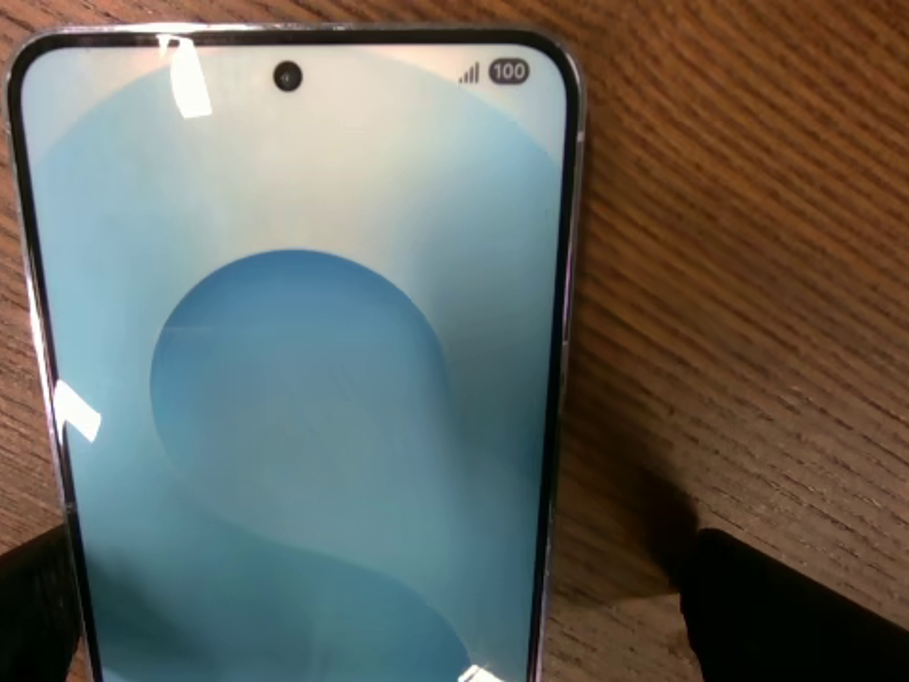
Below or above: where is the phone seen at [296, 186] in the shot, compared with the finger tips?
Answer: Above.
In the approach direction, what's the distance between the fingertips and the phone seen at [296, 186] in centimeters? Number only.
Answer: 0.8
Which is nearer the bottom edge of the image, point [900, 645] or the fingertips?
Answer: Point [900, 645].
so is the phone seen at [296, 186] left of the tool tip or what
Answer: Yes.
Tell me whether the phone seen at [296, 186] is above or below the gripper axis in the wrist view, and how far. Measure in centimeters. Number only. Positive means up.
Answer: +5.6
